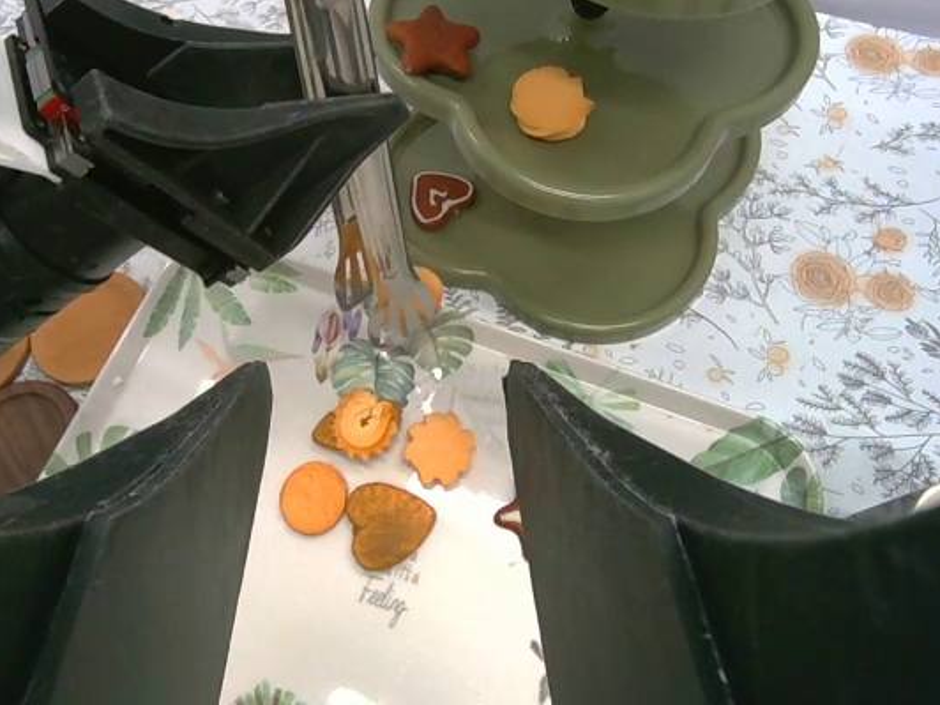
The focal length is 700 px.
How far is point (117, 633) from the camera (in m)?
0.069
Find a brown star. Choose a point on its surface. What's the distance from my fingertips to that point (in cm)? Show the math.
Where the fingertips would meet: pixel (386, 378), depth ~ 14.9 cm
Brown star: pixel (437, 43), depth ~ 37.3 cm
Forward = object depth - fingertip depth = 37.3 - 14.9 = 22.4 cm
Right of the fingertips ~ 2.5 cm
Down from the fingertips ~ -15.1 cm
Total distance = sqrt(forward**2 + right**2 + down**2) = sqrt(22.4**2 + 2.5**2 + (-15.1)**2) = 27.1 cm
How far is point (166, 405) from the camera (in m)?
0.471
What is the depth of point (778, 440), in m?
0.405
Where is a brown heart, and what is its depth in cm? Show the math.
Pixel: (394, 520)
Opposite edges: (354, 530), (435, 517)
Span in the image = sqrt((435 - 354)**2 + (530 - 517)**2) = 82 px
Actual span ~ 4.8 cm
Depth = focal length * actual span / span in the image = 700 * 4.8 / 82 = 41.0 cm
